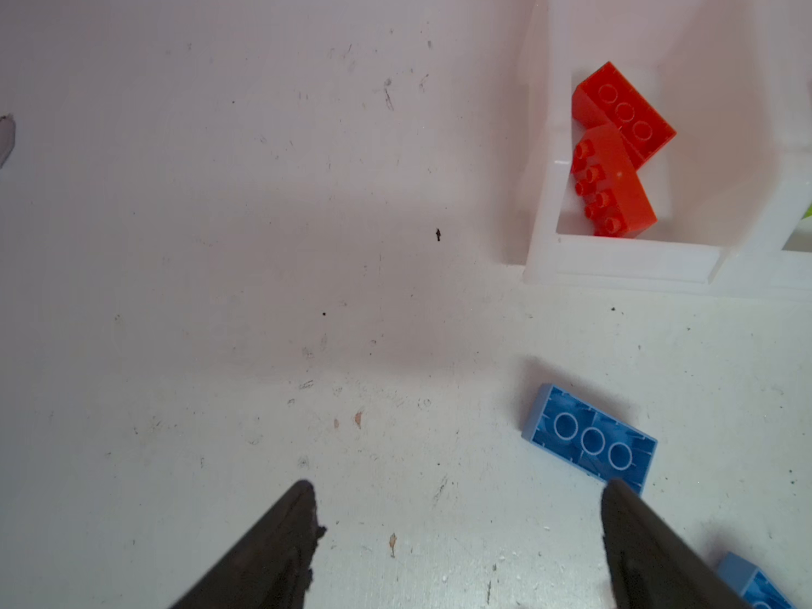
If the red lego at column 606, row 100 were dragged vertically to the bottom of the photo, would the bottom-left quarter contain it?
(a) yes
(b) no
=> (b)
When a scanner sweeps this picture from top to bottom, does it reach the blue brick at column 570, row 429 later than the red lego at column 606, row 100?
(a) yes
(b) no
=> (a)
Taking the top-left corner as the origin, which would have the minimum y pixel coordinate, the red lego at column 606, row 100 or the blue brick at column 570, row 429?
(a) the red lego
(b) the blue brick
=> (a)
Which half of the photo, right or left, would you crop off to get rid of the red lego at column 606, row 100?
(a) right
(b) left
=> (a)
